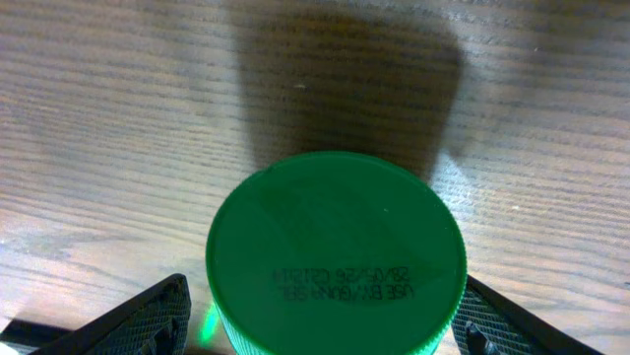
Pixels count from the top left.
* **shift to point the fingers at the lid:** right by 0.5cm; up by 2.2cm
